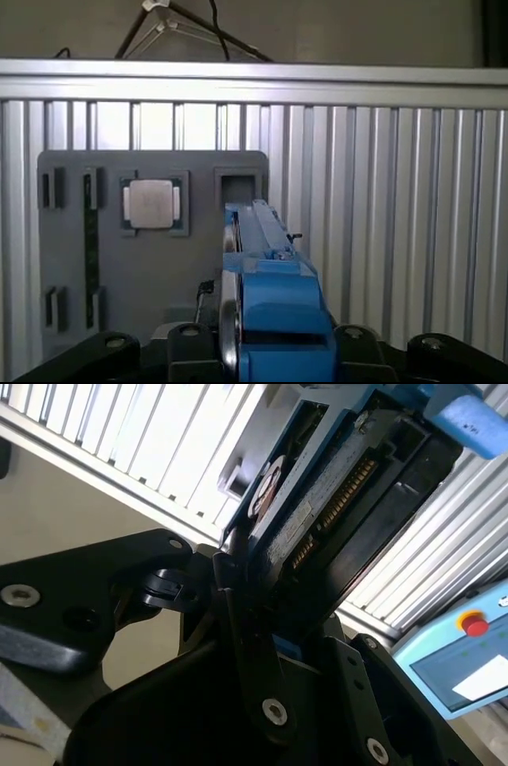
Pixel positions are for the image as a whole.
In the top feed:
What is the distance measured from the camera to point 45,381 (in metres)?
0.091

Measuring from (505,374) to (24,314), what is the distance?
0.409 m

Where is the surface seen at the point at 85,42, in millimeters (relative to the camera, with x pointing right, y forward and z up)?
(-457, 1163, 401)

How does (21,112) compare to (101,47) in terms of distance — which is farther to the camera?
(101,47)

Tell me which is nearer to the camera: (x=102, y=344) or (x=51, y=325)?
(x=102, y=344)

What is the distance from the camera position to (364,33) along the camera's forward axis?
3.986ft

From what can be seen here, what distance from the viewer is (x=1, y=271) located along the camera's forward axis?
1.312 ft

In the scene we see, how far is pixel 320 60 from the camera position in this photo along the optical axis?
3.969 feet

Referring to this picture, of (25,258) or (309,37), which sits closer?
(25,258)

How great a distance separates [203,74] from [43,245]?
21.1 centimetres

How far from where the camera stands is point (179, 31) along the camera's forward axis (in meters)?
1.128

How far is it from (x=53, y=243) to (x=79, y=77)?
0.152 m

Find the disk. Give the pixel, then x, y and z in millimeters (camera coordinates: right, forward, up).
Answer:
[274,337], at (5, 113, -36)

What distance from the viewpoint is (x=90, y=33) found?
45.77 inches

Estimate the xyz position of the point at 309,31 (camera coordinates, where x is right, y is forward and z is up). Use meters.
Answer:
(0.149, 1.201, 0.431)

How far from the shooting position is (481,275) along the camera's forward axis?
0.443m

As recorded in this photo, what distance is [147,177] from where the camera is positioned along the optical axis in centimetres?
38.9

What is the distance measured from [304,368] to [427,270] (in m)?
0.366
